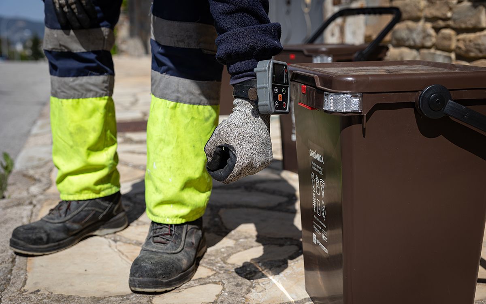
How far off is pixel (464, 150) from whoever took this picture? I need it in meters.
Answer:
1.3
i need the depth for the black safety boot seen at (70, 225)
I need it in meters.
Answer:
1.8
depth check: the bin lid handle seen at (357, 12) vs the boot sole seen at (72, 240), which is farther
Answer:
bin lid handle
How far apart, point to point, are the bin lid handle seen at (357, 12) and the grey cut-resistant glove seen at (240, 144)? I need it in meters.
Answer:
1.0
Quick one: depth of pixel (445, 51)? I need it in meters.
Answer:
2.5
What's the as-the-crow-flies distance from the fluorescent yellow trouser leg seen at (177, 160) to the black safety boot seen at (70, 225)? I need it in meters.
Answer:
0.4
